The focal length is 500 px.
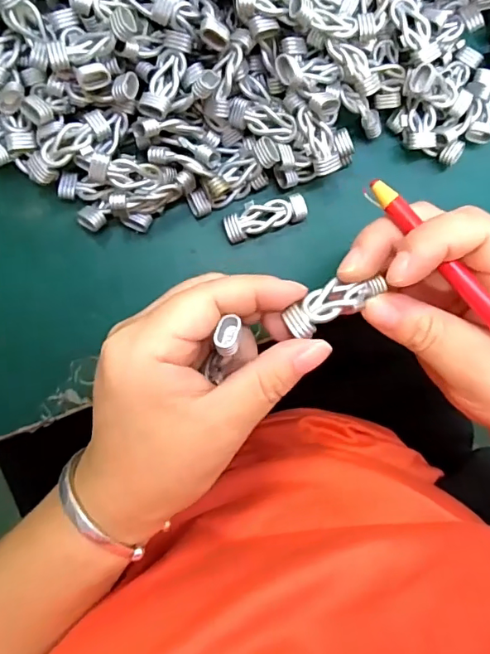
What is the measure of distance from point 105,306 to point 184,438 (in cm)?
11.0

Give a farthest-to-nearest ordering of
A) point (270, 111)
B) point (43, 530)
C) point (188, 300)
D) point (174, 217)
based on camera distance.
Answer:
point (174, 217)
point (270, 111)
point (43, 530)
point (188, 300)

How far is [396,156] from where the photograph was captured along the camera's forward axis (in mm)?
275

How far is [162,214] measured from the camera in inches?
10.61

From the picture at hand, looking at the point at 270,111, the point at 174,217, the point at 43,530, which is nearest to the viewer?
the point at 43,530

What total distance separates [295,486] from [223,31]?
0.790ft

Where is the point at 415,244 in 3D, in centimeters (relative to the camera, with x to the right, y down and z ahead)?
(6.5, -3.2, 18.5)

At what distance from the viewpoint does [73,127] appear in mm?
242

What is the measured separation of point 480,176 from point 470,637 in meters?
0.223

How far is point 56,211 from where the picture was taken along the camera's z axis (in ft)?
0.881

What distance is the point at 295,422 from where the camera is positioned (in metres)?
0.346

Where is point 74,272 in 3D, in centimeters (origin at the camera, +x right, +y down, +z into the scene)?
(-9.3, -3.1, 27.3)

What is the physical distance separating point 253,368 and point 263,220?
98 mm

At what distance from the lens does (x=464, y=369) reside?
0.201 metres

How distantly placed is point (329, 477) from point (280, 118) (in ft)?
0.648

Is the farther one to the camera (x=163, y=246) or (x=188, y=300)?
(x=163, y=246)

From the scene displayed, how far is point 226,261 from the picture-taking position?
27.6cm

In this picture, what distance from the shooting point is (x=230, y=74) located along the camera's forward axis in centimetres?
23.3

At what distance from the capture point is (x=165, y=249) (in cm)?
27.5

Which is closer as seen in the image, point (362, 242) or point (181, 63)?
point (362, 242)

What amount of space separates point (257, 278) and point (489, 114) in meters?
0.183

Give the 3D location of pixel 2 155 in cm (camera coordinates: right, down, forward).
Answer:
(-12.1, -8.6, 24.2)

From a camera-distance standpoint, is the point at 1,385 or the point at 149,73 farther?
the point at 1,385
